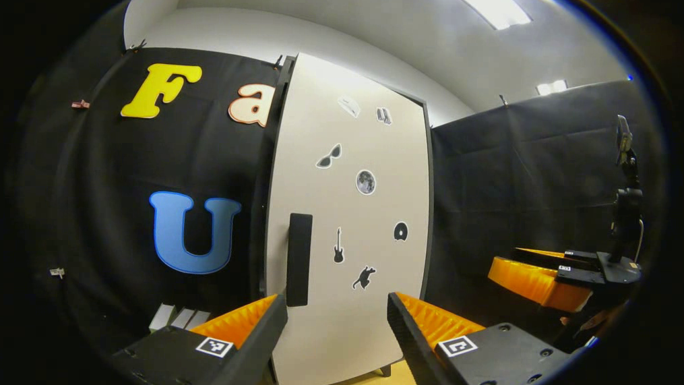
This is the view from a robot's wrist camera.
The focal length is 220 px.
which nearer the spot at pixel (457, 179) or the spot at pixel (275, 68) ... The spot at pixel (275, 68).
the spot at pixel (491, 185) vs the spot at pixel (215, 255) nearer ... The spot at pixel (215, 255).
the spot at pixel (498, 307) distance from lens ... 80 centimeters.
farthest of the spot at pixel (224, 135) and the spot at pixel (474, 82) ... The spot at pixel (474, 82).
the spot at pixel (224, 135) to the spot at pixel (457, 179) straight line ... 128 centimeters.
